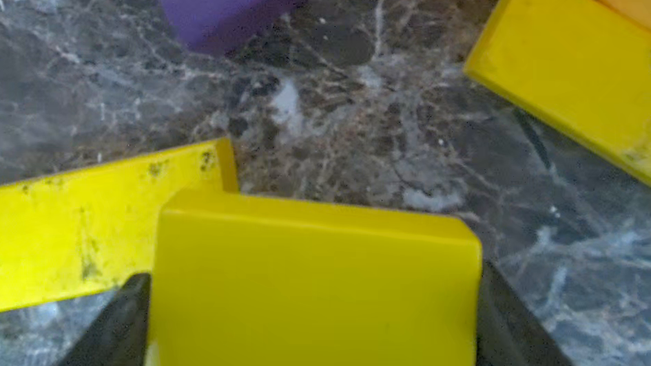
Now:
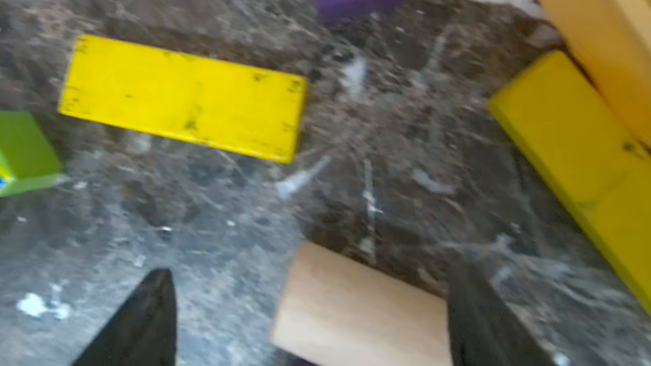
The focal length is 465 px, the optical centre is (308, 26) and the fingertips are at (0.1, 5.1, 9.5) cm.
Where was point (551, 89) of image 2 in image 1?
[537, 18]
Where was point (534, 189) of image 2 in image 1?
[559, 152]
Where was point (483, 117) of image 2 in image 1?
[465, 88]
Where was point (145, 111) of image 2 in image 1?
[22, 277]
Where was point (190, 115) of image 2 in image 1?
[84, 257]
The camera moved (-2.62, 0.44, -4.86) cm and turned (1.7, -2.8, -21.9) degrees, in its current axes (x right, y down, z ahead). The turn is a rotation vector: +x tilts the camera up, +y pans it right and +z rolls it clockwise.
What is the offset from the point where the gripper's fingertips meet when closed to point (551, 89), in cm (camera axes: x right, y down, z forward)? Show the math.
Match in image 1: (537, 18)
Lens distortion: small, but non-square pixels can throw off triangulation
Estimated depth ~ 16.2 cm
Right of the camera ~ 8.5 cm
Down from the camera ~ 2.0 cm
Offset = (right, down, depth) - fingertips = (8.5, 2.0, 16.2) - (0.1, 5.1, 9.5) = (8.4, -3.1, 6.7) cm
Between the fingers? no
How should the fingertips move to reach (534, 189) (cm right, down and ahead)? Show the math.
Match in image 1: (559, 152)
Lens distortion: small, but non-square pixels can throw off triangulation
Estimated depth ~ 17.1 cm
Right of the camera ~ 8.3 cm
Down from the camera ~ 5.6 cm
Offset = (right, down, depth) - fingertips = (8.3, 5.6, 17.1) - (0.1, 5.1, 9.5) = (8.2, 0.5, 7.6) cm
Between the fingers? no
